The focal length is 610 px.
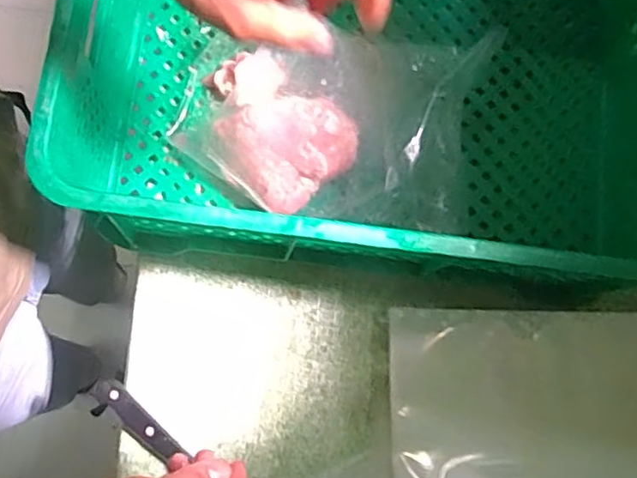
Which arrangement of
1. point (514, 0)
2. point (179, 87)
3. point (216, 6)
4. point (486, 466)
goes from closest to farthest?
point (216, 6), point (486, 466), point (179, 87), point (514, 0)

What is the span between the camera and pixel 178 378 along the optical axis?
21.44 inches

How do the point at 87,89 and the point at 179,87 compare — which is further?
the point at 179,87

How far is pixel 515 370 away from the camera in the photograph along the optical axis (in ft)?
1.883

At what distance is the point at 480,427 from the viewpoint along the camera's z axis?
1.811 ft

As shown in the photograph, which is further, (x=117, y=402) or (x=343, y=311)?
(x=343, y=311)

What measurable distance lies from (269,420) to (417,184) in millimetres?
254

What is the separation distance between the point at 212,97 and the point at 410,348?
11.95 inches

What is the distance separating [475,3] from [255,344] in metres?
0.412

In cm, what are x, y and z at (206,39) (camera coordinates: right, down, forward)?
(-11.4, -19.9, 61.2)

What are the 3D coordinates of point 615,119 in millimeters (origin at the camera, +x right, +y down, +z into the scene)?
(290, -117, 658)

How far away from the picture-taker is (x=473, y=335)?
0.580 meters

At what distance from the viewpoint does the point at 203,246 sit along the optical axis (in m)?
0.545

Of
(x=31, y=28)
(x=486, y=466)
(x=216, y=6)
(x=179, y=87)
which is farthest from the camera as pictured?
(x=31, y=28)

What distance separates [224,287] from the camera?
57.4 cm

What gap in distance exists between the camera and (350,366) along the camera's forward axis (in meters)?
0.572

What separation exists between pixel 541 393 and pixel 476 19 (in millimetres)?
374

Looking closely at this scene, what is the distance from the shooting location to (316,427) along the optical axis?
55.5 cm

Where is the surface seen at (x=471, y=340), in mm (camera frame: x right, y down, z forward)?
(137, 94, 578)

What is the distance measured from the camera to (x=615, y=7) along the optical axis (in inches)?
26.74

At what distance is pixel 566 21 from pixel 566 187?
0.573ft

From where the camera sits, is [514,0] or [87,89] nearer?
[87,89]

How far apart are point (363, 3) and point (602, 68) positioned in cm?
38.6
